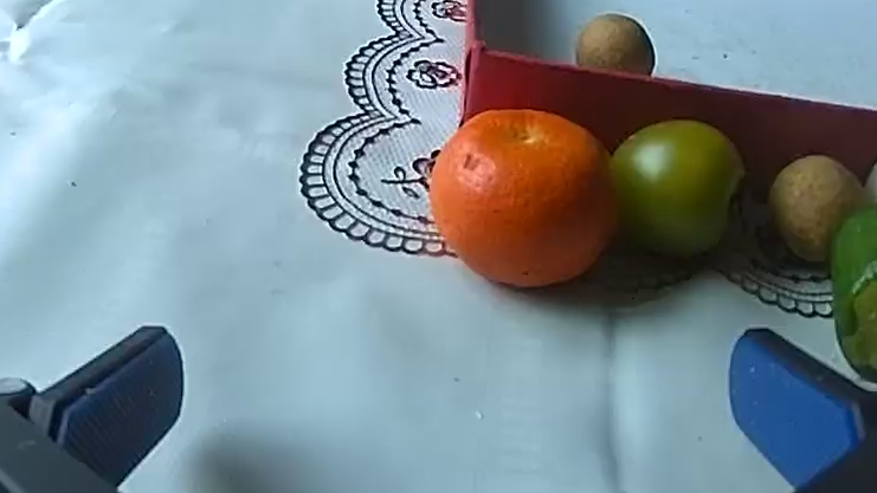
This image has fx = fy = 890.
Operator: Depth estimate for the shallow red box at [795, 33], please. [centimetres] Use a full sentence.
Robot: The shallow red box at [795, 33] is at a depth of 35.1 cm.
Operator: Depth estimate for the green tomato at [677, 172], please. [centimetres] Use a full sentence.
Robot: The green tomato at [677, 172] is at a depth of 21.0 cm.
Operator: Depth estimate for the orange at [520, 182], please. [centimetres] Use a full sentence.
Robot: The orange at [520, 182] is at a depth of 19.5 cm.
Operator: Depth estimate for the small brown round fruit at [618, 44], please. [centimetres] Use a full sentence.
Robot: The small brown round fruit at [618, 44] is at a depth of 27.2 cm.
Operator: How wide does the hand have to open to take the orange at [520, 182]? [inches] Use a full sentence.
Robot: The orange at [520, 182] has a width of 1.7 in.
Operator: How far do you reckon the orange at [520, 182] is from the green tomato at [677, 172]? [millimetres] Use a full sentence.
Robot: In the real scene, the orange at [520, 182] and the green tomato at [677, 172] are separated by 42 mm, point to point.
